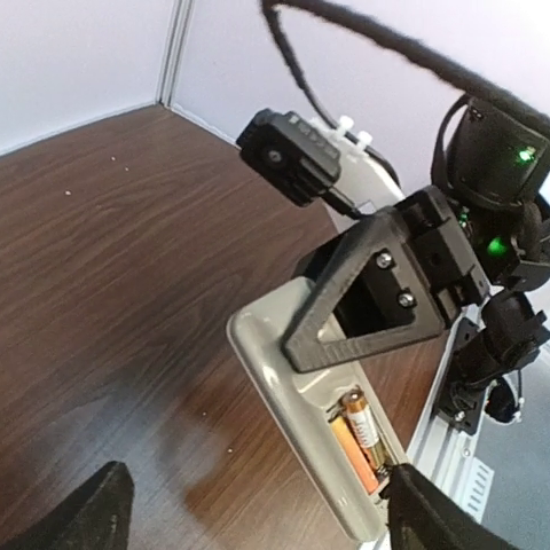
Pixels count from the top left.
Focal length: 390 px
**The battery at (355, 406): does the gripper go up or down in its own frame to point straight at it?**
It's down in the gripper's frame.

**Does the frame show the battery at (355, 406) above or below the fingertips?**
In the frame, the battery at (355, 406) is above the fingertips.

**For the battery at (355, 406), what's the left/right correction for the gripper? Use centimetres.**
4.2 centimeters right, approximately.

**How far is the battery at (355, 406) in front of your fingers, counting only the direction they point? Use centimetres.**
The battery at (355, 406) is 5.9 centimeters ahead.

